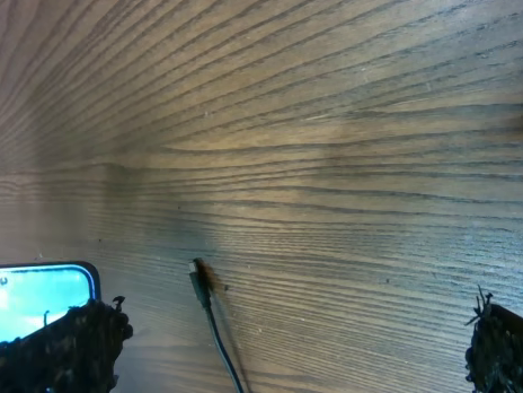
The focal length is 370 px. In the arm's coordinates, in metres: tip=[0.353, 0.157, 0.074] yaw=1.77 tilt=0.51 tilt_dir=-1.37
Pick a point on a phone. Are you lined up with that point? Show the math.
Phone: at (5, 298)
Spot straight below the gripper: (395, 199)
Error right in the picture ≈ -0.150 m
Error up in the picture ≈ -0.047 m
Picture right, in the arm's axes = (cos(yaw), sin(yaw)) = (cos(1.77), sin(1.77)) = (-0.198, 0.980)
Picture up, in the arm's axes = (-sin(yaw), cos(yaw)) = (-0.980, -0.198)
Move = error right × picture right + error up × picture up = -0.150 × (-0.198, 0.980) + (-0.047) × (-0.980, -0.198) = (0.076, -0.138) m
New position = tip + move = (0.353, 0.157) + (0.076, -0.138) = (0.429, 0.019) m
Length of the move = √(0.076² + (-0.138)²) = 0.158 m
Lined up (within 0.02 m)? 0.158 ≥ 0.02, so no
